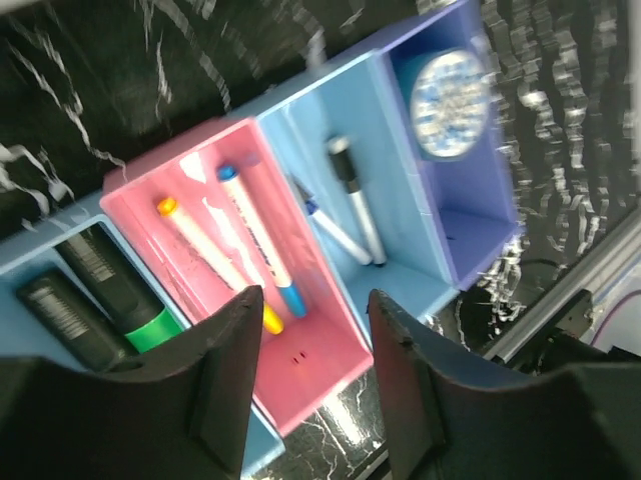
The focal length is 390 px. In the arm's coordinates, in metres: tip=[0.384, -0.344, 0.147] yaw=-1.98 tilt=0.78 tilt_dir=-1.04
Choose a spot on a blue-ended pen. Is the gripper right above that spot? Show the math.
Blue-ended pen: at (230, 180)
Going straight down, the gripper lands at: (221, 228)
Offset right in the image ≈ 0.004 m
Offset up in the image ≈ 0.032 m
Image right, in the arm's axes = (cos(yaw), sin(yaw)) = (cos(-1.98), sin(-1.98)) = (-0.398, -0.917)
Image up, in the arm's axes = (-sin(yaw), cos(yaw)) = (0.917, -0.398)
Move = offset right × image right + offset up × image up = 0.004 × (-0.398, -0.917) + 0.032 × (0.917, -0.398) = (0.028, -0.016) m
Goal = tip + move = (0.384, -0.344) + (0.028, -0.016) = (0.412, -0.360) m
Distance to move = √(0.028² + (-0.016)²) = 0.032 m
Lined up (within 0.02 m)? 0.032 ≥ 0.02, so no
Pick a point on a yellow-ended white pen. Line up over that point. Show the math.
Yellow-ended white pen: at (167, 207)
Going straight down, the gripper lands at: (221, 228)
Offset right in the image ≈ -0.034 m
Offset up in the image ≈ 0.018 m
Image right, in the arm's axes = (cos(yaw), sin(yaw)) = (cos(-1.98), sin(-1.98)) = (-0.398, -0.917)
Image up, in the arm's axes = (-sin(yaw), cos(yaw)) = (0.917, -0.398)
Move = offset right × image right + offset up × image up = -0.034 × (-0.398, -0.917) + 0.018 × (0.917, -0.398) = (0.030, 0.024) m
Goal = tip + move = (0.384, -0.344) + (0.030, 0.024) = (0.414, -0.320) m
Distance to move = √(0.030² + 0.024²) = 0.038 m
Lined up before moving (within 0.02 m)? 0.038 ≥ 0.02, so no
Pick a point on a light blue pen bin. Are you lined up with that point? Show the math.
Light blue pen bin: at (27, 254)
Going straight down, the gripper lands at: (221, 228)
Offset right in the image ≈ -0.094 m
Offset up in the image ≈ 0.014 m, after correcting for the viewing angle (in raw pixels, the point is below the landing spot)
Image right, in the arm's axes = (cos(yaw), sin(yaw)) = (cos(-1.98), sin(-1.98)) = (-0.398, -0.917)
Image up, in the arm's axes = (-sin(yaw), cos(yaw)) = (0.917, -0.398)
Move = offset right × image right + offset up × image up = -0.094 × (-0.398, -0.917) + 0.014 × (0.917, -0.398) = (0.050, 0.081) m
Goal = tip + move = (0.384, -0.344) + (0.050, 0.081) = (0.434, -0.263) m
Distance to move = √(0.050² + 0.081²) = 0.095 m
Lined up (within 0.02 m)? 0.095 ≥ 0.02, so no
